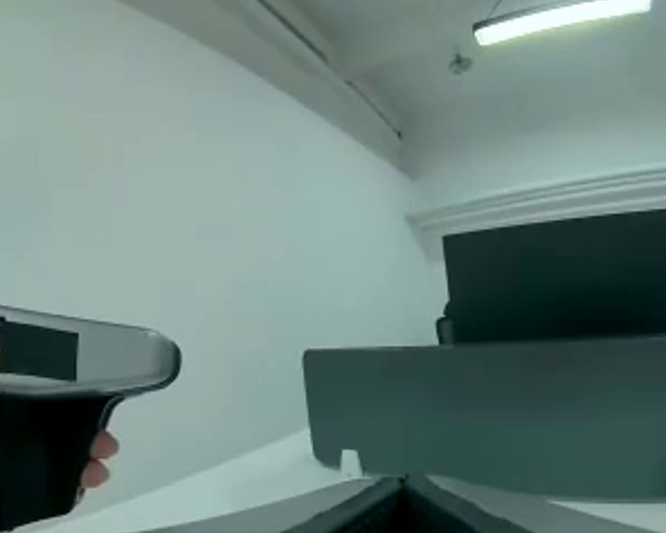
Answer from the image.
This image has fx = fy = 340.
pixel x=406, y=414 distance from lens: 1.7 feet.
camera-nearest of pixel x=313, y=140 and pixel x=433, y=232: Pixel x=313, y=140.
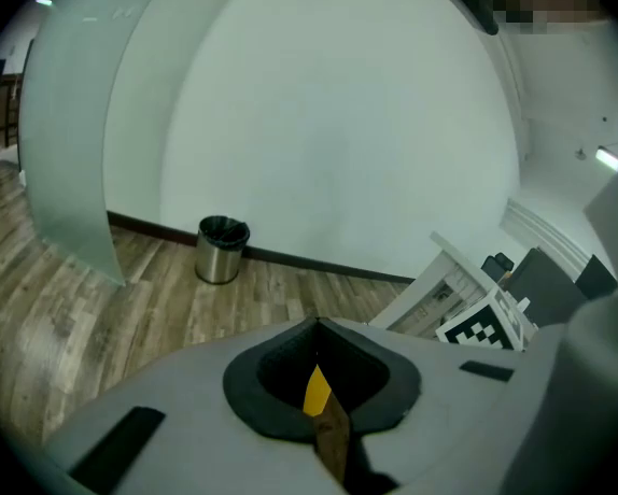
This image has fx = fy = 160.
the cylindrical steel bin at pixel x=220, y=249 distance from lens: 2.3 feet.
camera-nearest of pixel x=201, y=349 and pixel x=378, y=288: Pixel x=201, y=349.
